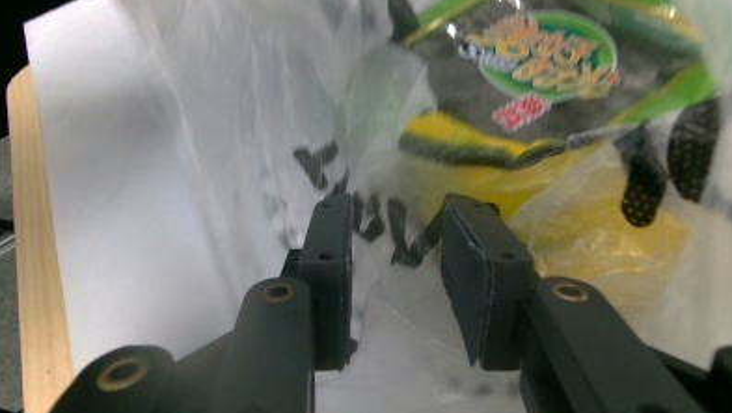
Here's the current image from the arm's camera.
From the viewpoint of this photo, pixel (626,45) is 12 centimetres away.
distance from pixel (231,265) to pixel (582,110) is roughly 14 centimetres
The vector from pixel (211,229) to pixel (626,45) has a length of 16 centimetres.
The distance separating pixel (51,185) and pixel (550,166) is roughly 23 centimetres.
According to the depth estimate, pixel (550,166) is 12 centimetres from the camera.
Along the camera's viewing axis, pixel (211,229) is 17 centimetres out.
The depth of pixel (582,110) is 12 centimetres.
